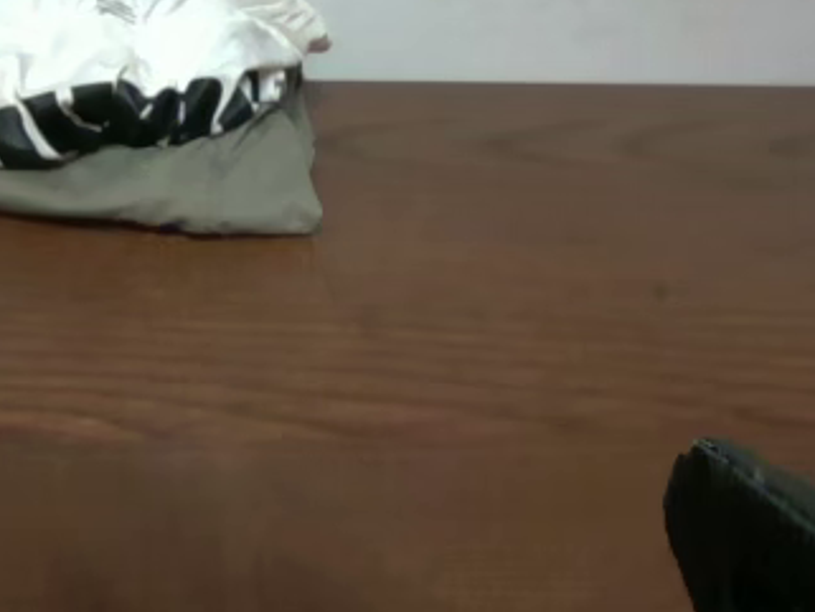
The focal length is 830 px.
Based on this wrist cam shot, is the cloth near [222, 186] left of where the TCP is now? yes
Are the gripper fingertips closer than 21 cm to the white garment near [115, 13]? no
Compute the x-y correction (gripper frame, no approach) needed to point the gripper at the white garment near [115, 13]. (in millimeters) 97 left, 42 down
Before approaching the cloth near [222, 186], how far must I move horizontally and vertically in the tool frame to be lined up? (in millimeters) 34 left, 117 down
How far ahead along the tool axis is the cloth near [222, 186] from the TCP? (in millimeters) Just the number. 321
